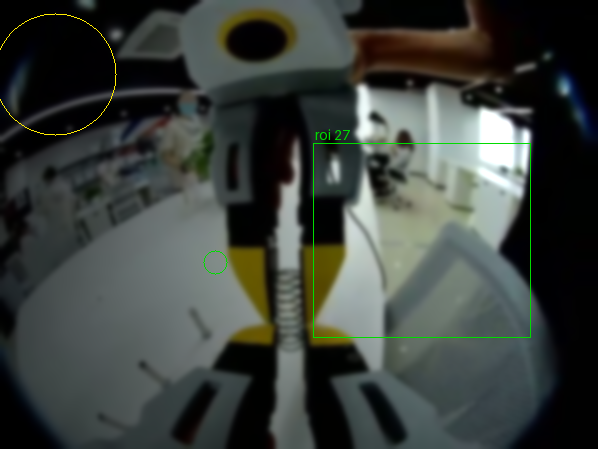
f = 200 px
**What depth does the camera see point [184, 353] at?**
Around 21.2 centimetres.

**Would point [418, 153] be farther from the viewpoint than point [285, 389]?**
Yes

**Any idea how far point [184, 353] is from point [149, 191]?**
Looks like 301.2 centimetres.

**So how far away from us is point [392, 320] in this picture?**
Estimated at 26.2 centimetres.

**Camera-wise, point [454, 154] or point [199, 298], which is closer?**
Point [199, 298] sits closer.

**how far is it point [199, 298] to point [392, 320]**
About 33.2 centimetres apart.

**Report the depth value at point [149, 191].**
Looks like 232.2 centimetres.

